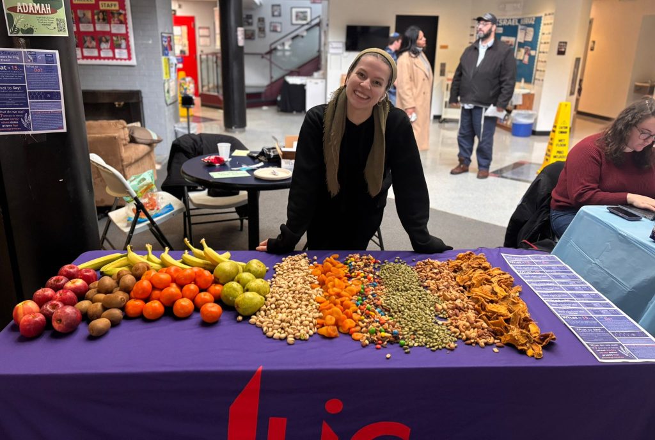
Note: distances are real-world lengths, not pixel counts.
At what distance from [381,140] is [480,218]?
3.10 meters

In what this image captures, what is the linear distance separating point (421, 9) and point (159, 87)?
6629 mm

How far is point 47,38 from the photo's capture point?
7.14 ft

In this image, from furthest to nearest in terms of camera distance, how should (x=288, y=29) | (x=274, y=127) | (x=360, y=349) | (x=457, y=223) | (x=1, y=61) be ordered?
(x=288, y=29)
(x=274, y=127)
(x=457, y=223)
(x=1, y=61)
(x=360, y=349)

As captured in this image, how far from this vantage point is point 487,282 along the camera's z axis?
184cm

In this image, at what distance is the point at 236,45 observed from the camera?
29.0 ft

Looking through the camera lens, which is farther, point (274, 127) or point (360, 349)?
point (274, 127)

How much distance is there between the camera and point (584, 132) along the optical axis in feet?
33.6

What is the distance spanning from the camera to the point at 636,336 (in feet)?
5.16

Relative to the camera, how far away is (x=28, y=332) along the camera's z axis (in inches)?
58.4

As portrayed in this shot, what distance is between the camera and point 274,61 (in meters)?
14.3

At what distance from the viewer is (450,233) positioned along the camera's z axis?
4.43 m

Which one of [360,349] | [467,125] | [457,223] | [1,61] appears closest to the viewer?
[360,349]

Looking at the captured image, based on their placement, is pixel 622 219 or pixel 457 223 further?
pixel 457 223

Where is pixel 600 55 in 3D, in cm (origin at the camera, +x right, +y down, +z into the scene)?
(677, -407, 1198)

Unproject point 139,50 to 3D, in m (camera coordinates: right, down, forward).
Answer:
(-2.50, -2.25, 6.40)

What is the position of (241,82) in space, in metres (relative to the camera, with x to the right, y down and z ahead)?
(-1.63, -2.60, 9.13)

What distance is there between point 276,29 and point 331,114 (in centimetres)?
1336

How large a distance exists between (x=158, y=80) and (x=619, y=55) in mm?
10446

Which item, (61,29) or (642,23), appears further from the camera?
(642,23)

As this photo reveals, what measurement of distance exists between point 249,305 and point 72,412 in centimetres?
59

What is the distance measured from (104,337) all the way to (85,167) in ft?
4.18

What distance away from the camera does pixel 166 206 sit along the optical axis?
3.56 metres
